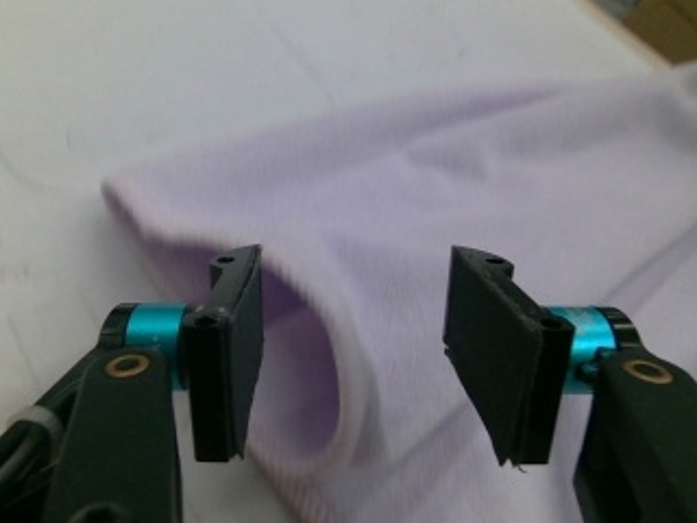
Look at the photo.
(1) Is the camera closer to the towel @ (456, 186) than to point (345, 201)?
Solution: no
(2) Need to know if point (621, 402) is further from the camera than point (44, 101).
Solution: no
(3) In this picture, how far from the camera is point (44, 443) (millimetres)?
Solution: around 60mm
(4) How far away does point (205, 127) sit from the point where this was shot (millimetres)?
Solution: around 190mm
